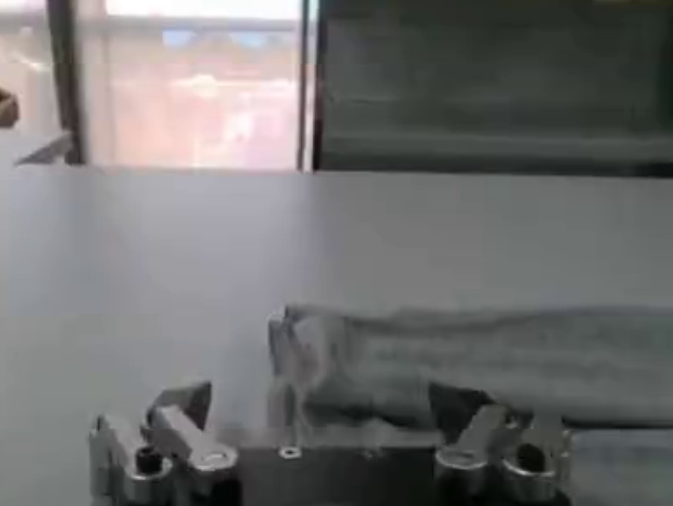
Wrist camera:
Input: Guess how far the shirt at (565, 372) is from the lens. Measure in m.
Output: 0.280 metres
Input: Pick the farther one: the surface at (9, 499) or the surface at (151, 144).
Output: the surface at (151, 144)
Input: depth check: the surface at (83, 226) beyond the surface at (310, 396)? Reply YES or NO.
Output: YES
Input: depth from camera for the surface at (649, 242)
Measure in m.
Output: 0.462 metres
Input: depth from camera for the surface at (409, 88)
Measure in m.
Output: 1.493 metres
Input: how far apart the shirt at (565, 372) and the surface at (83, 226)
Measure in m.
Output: 0.342 metres
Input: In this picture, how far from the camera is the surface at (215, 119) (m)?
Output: 1.689 metres
